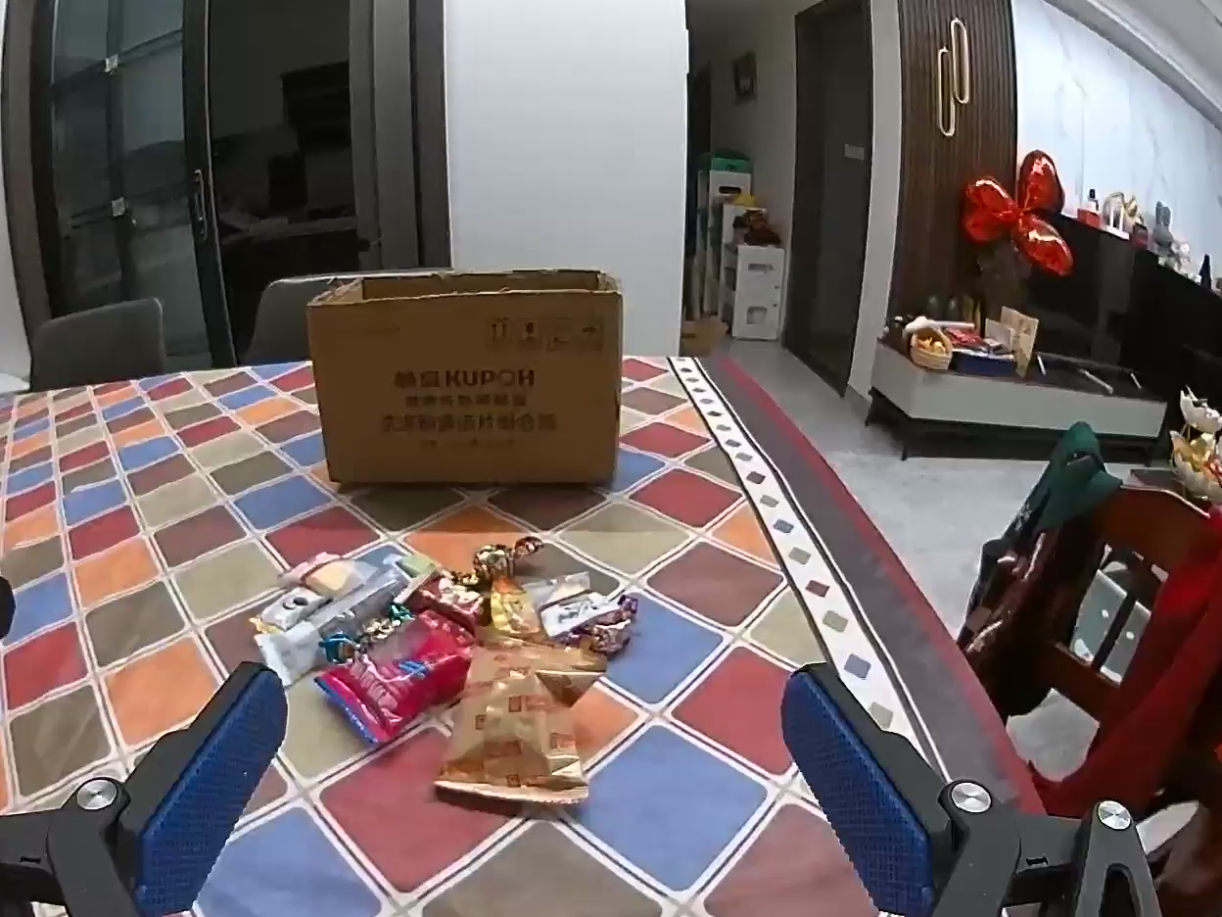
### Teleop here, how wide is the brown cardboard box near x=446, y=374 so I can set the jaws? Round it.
0.23 meters.

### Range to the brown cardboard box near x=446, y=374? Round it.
0.43 meters.

